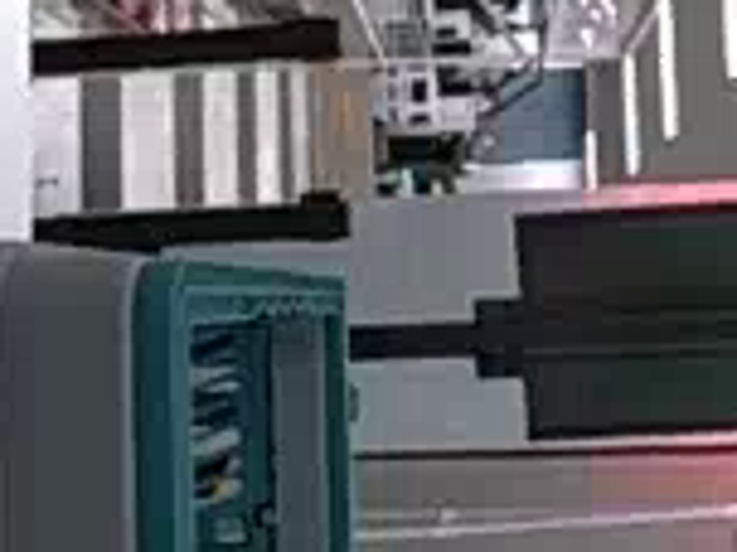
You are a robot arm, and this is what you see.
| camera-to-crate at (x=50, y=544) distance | 25 centimeters |
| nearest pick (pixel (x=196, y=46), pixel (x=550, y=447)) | Pixel (x=196, y=46) |
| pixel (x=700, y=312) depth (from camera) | 145 centimeters |
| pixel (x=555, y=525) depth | 204 centimeters |
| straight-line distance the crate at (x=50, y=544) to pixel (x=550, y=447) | 210 centimeters |
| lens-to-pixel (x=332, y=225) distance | 178 centimeters |
